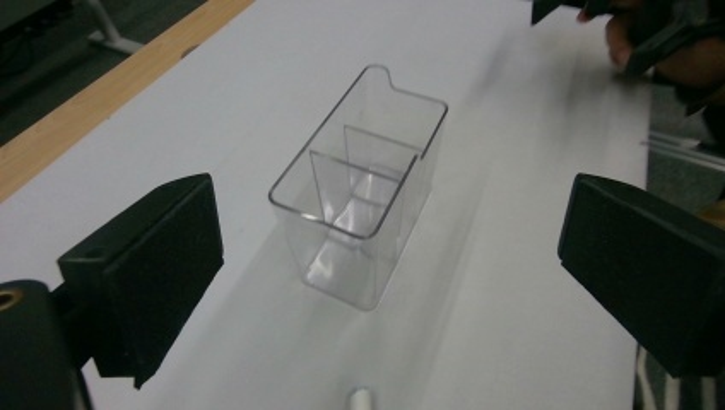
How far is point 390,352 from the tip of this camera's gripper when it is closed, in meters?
0.165

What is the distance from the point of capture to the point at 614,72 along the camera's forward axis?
399mm

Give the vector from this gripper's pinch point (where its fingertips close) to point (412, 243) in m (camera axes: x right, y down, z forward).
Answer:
(0.030, 0.028, 0.181)

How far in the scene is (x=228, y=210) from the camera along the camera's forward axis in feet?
1.047

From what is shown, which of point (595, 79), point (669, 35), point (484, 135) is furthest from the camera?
point (595, 79)

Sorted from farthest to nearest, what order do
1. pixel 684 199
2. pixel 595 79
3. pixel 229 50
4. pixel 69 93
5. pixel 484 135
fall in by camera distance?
1. pixel 69 93
2. pixel 684 199
3. pixel 229 50
4. pixel 595 79
5. pixel 484 135

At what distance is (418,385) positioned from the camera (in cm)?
23.3

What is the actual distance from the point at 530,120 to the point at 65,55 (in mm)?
2081

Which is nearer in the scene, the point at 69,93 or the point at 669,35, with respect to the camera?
the point at 669,35

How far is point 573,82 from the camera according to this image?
0.392 metres

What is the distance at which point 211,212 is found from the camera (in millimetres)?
87

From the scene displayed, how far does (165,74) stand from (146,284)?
449 millimetres

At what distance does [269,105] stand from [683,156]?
4.627 ft

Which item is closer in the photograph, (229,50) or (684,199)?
(229,50)

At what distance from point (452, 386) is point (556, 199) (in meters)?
0.177

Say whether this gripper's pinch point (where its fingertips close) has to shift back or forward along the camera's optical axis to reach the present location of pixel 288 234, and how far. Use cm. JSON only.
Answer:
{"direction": "forward", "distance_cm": 10.4}

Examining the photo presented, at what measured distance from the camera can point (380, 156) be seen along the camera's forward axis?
0.864 feet

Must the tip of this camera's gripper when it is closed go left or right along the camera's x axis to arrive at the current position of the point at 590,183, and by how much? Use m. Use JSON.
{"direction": "right", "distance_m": 0.041}

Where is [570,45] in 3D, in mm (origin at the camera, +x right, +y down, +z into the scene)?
(243, -188, 431)

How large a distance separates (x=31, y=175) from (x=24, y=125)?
1430 mm

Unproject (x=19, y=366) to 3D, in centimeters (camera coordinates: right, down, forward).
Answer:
(-4.3, 2.0, 4.7)

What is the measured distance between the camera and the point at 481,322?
253 mm

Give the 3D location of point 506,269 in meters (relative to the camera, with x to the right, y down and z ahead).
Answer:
(0.107, 0.047, 0.275)

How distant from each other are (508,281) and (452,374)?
8.0 centimetres

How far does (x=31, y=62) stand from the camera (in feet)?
5.404

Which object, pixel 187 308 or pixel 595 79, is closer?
pixel 187 308

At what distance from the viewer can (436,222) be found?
0.302 metres
